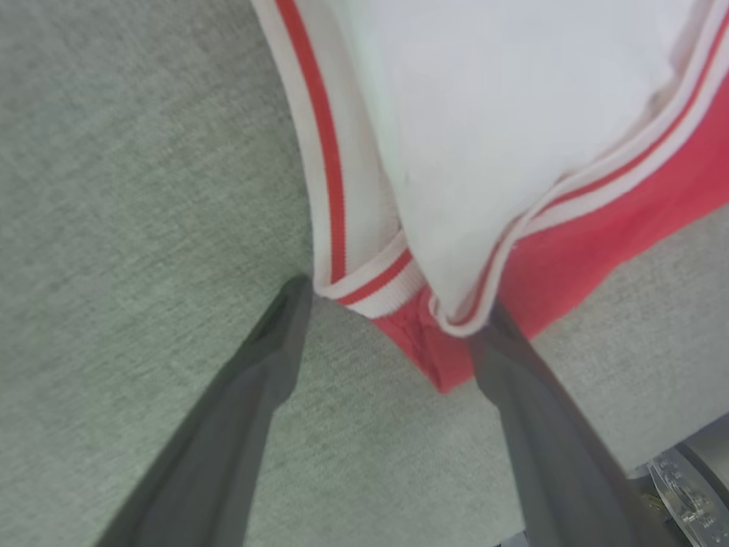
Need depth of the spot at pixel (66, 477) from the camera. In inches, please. 4.7 inches
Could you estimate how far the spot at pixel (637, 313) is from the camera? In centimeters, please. 11.4 centimeters
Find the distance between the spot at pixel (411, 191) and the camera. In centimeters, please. 8.4 centimeters
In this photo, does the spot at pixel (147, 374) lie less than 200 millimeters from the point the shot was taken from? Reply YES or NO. YES
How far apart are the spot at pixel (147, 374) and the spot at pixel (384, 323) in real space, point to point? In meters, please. 0.065 meters
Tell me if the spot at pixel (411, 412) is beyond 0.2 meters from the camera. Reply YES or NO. NO
